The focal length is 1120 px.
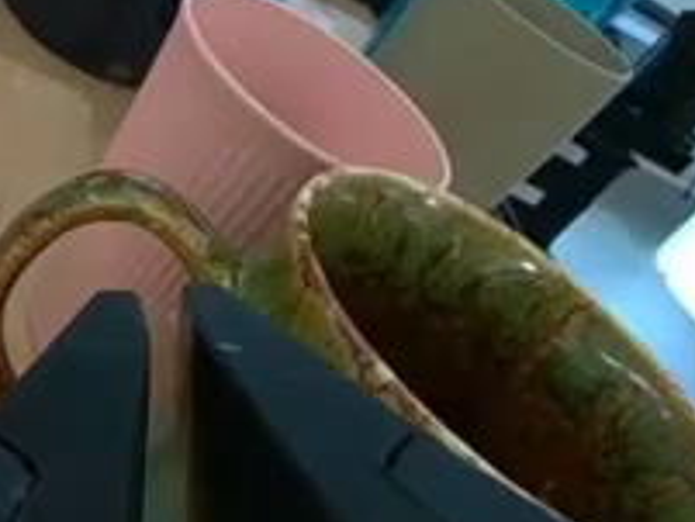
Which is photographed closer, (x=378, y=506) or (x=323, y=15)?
(x=378, y=506)

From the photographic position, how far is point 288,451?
2.88 inches

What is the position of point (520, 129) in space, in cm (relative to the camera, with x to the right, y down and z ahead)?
(5.9, -4.8, 43.0)

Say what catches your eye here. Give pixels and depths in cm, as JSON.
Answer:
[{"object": "pink cup", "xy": [274, 133], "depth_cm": 25.7}]

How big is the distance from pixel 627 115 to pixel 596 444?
26.09 inches

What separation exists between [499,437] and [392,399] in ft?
0.32

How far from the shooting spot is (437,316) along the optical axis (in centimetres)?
27.7

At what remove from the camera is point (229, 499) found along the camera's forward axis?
0.278 feet

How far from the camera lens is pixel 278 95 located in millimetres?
327

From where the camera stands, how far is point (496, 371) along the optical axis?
0.921 ft

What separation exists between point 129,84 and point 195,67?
218 mm

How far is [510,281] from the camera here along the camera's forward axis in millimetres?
275

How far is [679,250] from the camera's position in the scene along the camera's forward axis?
12.084ft

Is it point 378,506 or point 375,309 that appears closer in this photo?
point 378,506

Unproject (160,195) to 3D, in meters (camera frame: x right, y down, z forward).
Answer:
(-0.036, -0.012, 0.215)

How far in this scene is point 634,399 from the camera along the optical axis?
0.27 meters

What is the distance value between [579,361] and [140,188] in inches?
4.42
